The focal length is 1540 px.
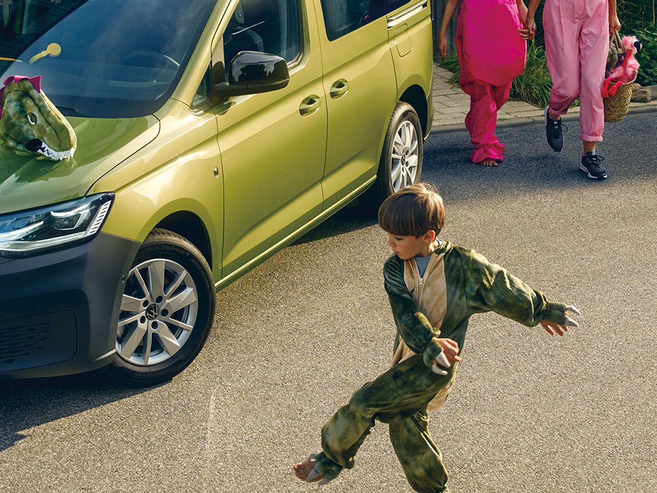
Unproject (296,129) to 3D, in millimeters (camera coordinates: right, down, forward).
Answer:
(-161, -588, 7711)

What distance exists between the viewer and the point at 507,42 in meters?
10.3

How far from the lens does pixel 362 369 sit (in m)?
7.08

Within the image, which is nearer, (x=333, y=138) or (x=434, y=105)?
(x=333, y=138)

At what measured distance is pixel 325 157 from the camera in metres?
8.10

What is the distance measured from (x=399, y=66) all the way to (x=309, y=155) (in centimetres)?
135

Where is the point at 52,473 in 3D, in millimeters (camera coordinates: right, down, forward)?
(-1077, 887, 5978)

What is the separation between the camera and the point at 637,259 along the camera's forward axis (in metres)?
8.76

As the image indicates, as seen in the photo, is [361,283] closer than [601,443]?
No

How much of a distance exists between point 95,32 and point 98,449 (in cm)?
210

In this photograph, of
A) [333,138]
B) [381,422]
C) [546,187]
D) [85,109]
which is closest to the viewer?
[381,422]

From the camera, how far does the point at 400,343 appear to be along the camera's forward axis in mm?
5315

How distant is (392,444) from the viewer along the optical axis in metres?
5.73

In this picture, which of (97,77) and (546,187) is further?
(546,187)

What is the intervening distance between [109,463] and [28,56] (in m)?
2.14

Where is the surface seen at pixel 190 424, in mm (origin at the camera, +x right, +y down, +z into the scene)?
(-578, 746, 6462)

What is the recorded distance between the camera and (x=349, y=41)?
835cm

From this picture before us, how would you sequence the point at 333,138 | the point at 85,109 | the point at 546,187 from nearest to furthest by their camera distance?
the point at 85,109 → the point at 333,138 → the point at 546,187

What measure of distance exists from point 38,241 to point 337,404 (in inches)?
59.4

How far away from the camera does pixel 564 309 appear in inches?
202

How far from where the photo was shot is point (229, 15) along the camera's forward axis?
7268mm

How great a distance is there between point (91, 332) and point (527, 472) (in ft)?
5.98

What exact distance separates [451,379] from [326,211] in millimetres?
3006
